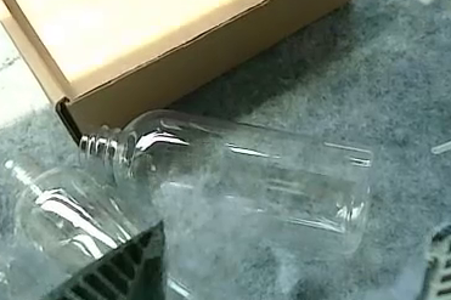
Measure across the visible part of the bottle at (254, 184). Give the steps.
Physical span ≈ 12.2 cm
Edges: (80, 146), (368, 209)
Span in pixels = sqrt((368 - 80)^2 + (209 - 146)^2) = 295 px
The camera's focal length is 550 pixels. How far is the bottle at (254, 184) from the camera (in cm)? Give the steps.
Depth = focal length * physical span / span in pixels = 550 * 12.2 / 295 = 22.7 cm
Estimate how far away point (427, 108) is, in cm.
23.6
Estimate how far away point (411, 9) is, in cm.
25.8
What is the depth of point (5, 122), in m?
0.256
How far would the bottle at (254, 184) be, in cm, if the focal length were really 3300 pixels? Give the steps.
Depth = focal length * physical span / span in pixels = 3300 * 12.2 / 295 = 136.5 cm
